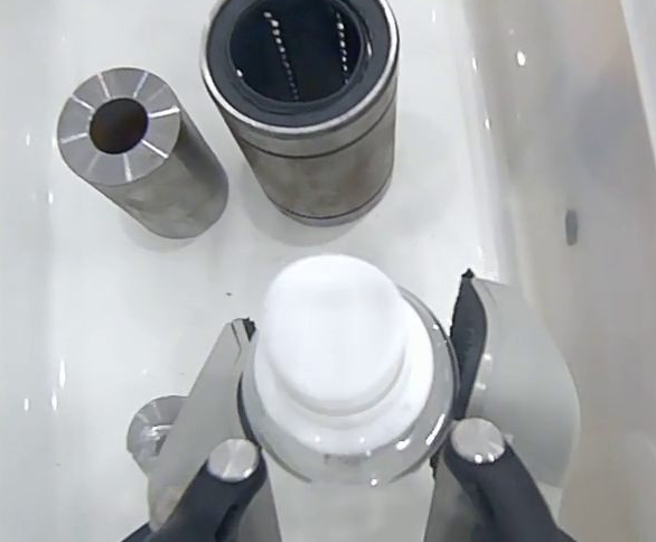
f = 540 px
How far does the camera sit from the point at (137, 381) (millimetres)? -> 200
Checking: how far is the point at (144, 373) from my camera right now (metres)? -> 0.201
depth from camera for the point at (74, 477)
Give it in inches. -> 7.6
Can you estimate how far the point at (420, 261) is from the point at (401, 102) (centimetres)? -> 6.4
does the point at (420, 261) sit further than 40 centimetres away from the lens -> nope
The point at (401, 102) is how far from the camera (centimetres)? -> 21.5
